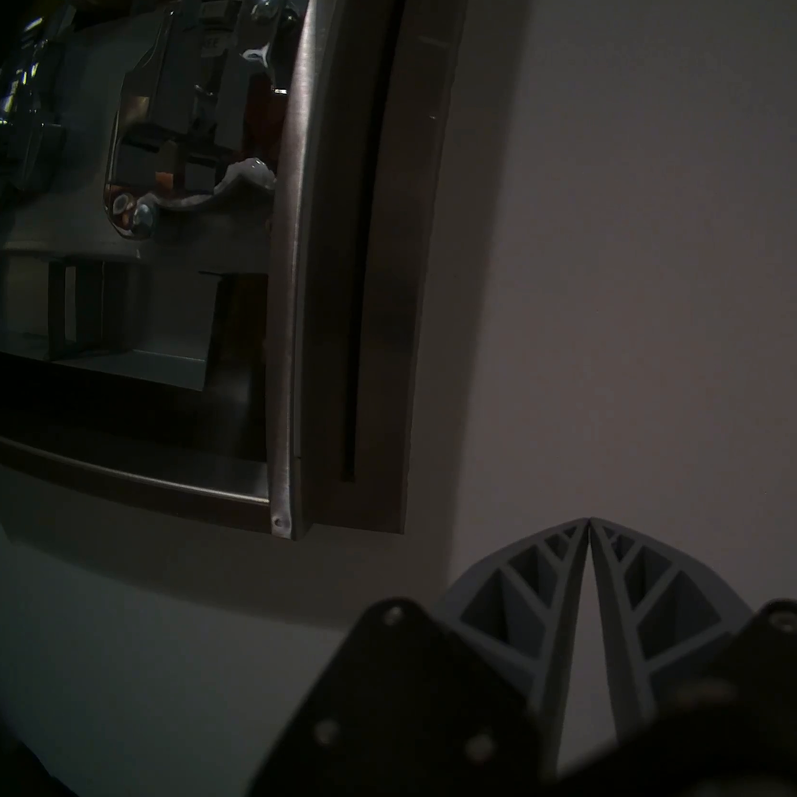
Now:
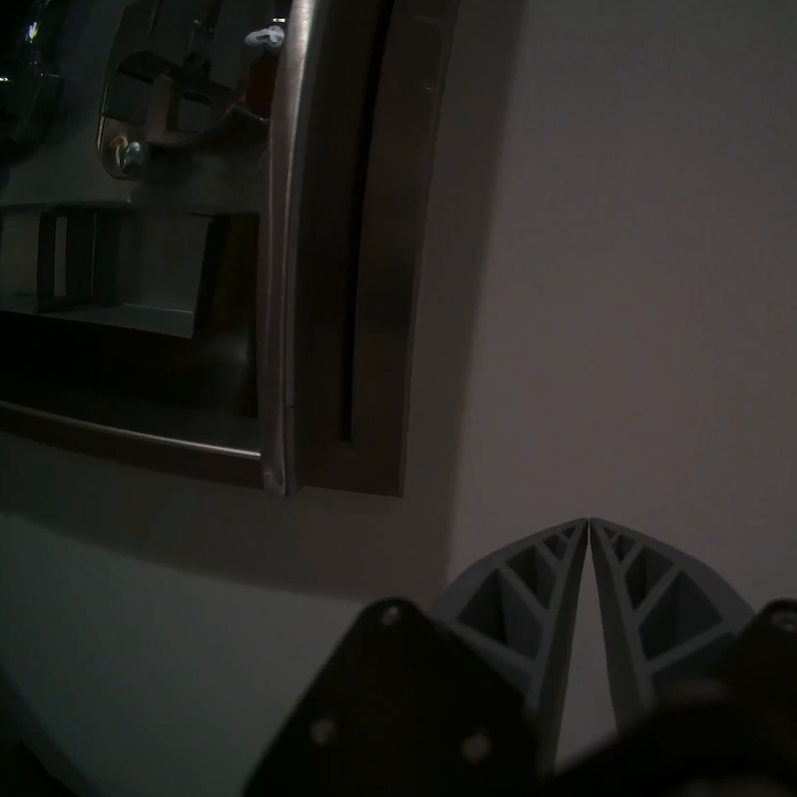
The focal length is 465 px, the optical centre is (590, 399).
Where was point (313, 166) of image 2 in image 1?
[318, 231]
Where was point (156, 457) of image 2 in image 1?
[169, 499]
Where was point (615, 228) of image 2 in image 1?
[606, 278]
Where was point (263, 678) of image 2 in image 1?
[267, 703]
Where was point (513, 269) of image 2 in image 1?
[509, 317]
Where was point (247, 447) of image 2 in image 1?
[256, 493]
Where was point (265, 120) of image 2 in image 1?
[270, 186]
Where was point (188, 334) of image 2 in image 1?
[200, 387]
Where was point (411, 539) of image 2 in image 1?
[410, 572]
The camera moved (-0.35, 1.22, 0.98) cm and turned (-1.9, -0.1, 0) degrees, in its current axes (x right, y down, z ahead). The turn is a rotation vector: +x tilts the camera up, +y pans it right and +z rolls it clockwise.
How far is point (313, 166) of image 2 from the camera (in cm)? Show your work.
In image 1: (318, 231)
Lens distortion: too large to triangulate
Estimated depth ≈ 12.9 cm
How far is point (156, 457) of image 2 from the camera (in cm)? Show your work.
In image 1: (169, 499)
Lens distortion: too large to triangulate
Estimated depth ≈ 14.0 cm
